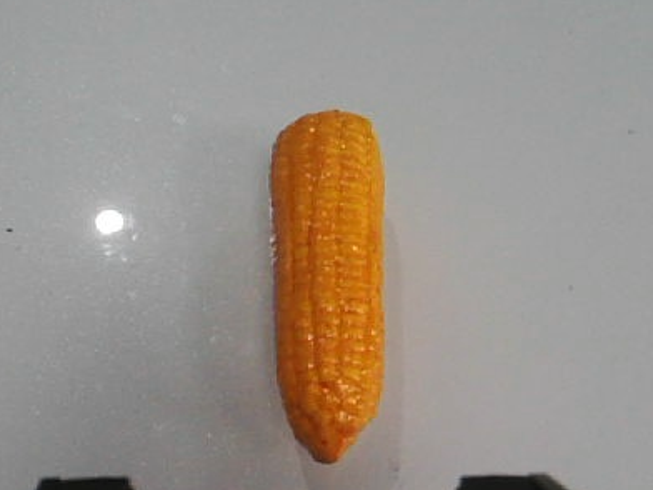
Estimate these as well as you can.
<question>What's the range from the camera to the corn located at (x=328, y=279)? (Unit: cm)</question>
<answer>Roughly 28.7 cm.</answer>
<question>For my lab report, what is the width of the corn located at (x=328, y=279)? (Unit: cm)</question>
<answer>Somewhere near 3.9 cm.</answer>
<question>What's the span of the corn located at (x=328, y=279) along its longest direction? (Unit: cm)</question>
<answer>Approximately 13.1 cm.</answer>
